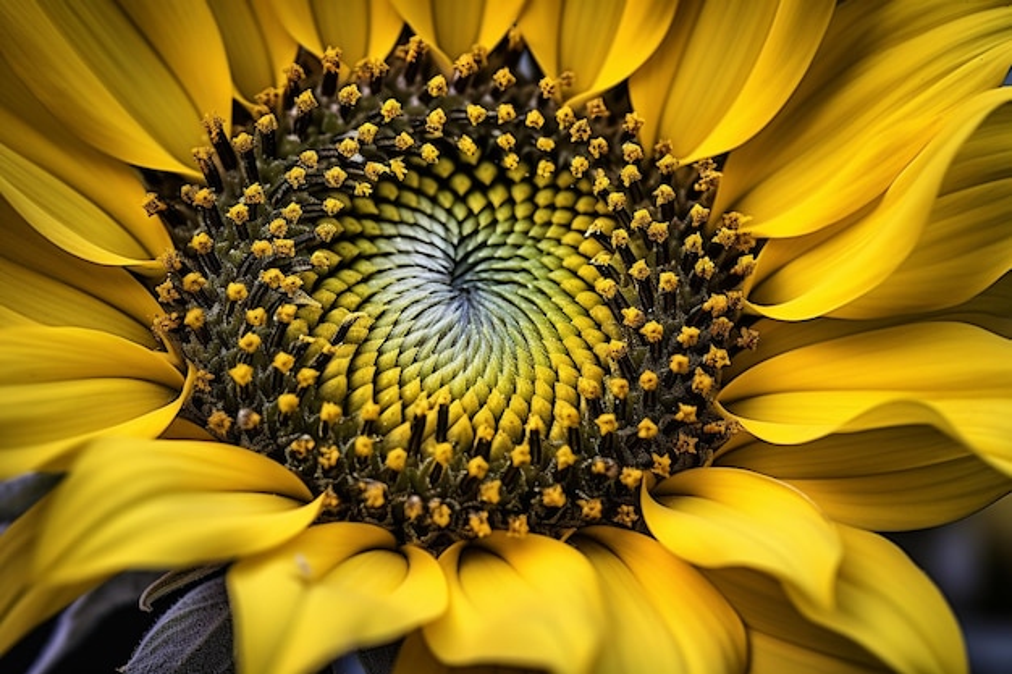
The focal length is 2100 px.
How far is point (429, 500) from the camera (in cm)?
29.4
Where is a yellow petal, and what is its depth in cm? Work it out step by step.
Position in the image: (881, 476)
Endpoints: (716, 459), (1007, 488)
Span in pixels = sqrt((1007 - 716)**2 + (488 - 459)**2) = 292 px
Real span ~ 4.0 cm
Distance = focal length * real span / span in pixels = 2100 * 4.0 / 292 = 28.8 cm
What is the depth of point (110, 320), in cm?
30.4
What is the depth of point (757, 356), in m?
0.31
